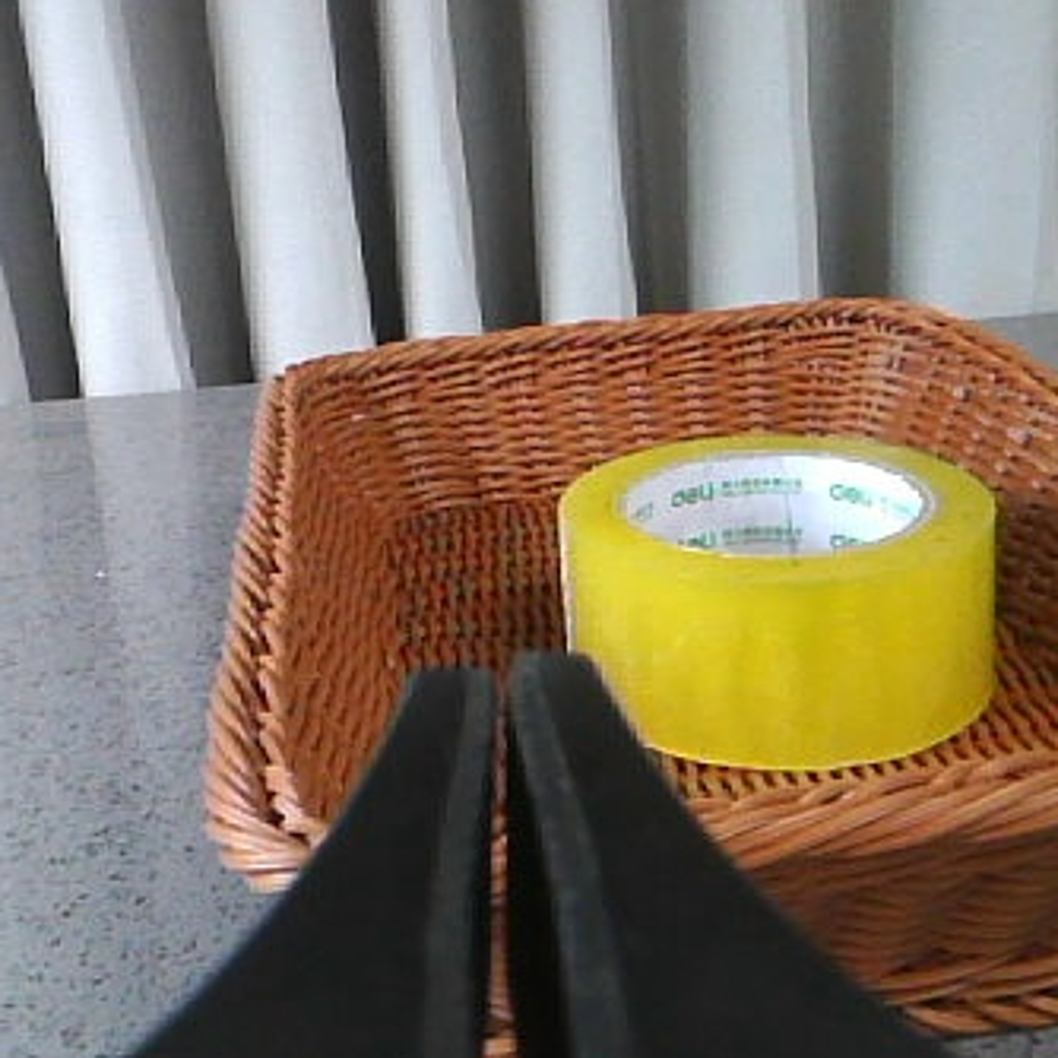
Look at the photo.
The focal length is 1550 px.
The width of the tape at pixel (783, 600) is 10 cm.
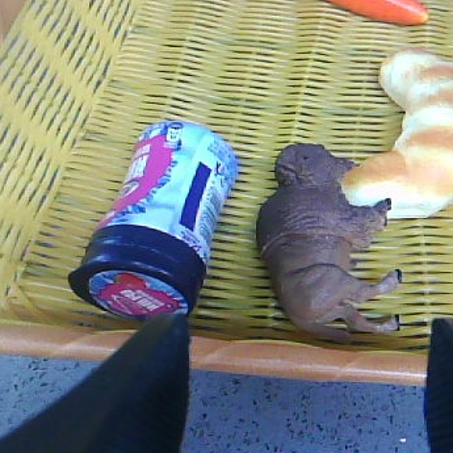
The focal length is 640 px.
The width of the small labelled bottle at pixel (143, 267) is 4 cm.
